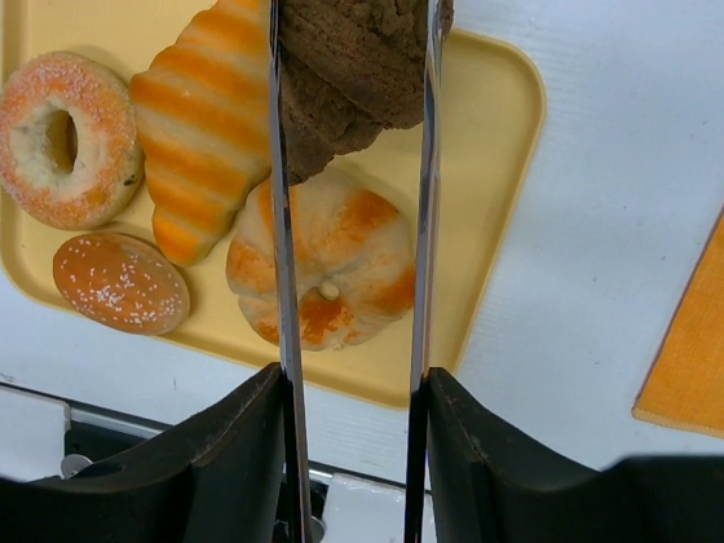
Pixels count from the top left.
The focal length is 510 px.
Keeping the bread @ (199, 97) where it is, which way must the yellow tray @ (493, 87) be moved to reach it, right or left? Left.
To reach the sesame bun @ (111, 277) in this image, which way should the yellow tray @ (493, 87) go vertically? Down.
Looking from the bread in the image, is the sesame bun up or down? Down.
